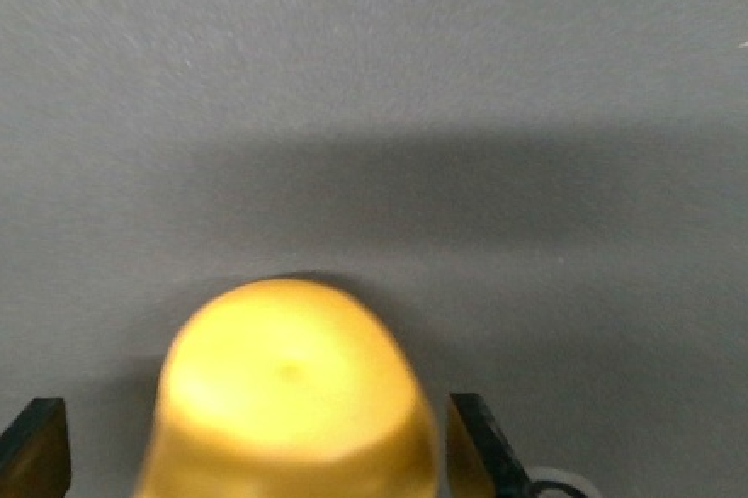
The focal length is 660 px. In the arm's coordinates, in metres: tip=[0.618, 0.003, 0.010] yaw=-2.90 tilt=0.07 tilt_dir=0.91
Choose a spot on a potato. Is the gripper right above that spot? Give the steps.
Potato: at (288, 430)
Spot straight below the gripper: (259, 439)
Gap right in the image: about 0.009 m
Gap up in the image: about 0.014 m
Image right, in the arm's axes = (cos(yaw), sin(yaw)) = (cos(-2.90), sin(-2.90)) = (-0.971, -0.239)
Image up, in the arm's axes = (-sin(yaw), cos(yaw)) = (0.239, -0.971)
Move = gap right * image right + gap up * image up = 0.009 * (-0.971, -0.239) + 0.014 * (0.239, -0.971) = (-0.005, -0.016) m
Goal = tip + move = (0.618, 0.003) + (-0.005, -0.016) = (0.613, -0.013) m
Distance to move = sqrt((-0.005)^2 + (-0.016)^2) = 0.017 m
Lined up (within 0.02 m)? 0.017 < 0.02, so yes
